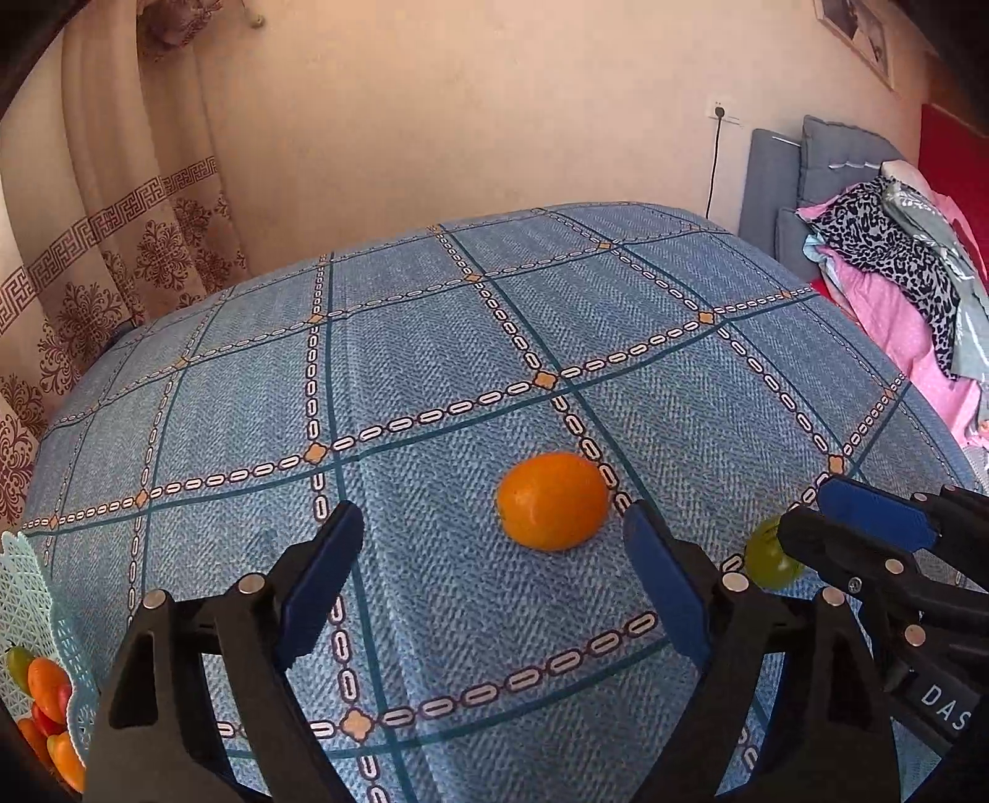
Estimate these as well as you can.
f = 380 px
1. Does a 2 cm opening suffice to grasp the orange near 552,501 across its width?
no
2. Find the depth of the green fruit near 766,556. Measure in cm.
Somewhere near 10.9 cm.
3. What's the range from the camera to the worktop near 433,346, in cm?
Around 23.0 cm.
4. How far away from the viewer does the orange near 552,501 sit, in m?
Somewhere near 0.128 m.
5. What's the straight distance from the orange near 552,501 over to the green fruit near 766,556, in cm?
Best guess: 9.0 cm.
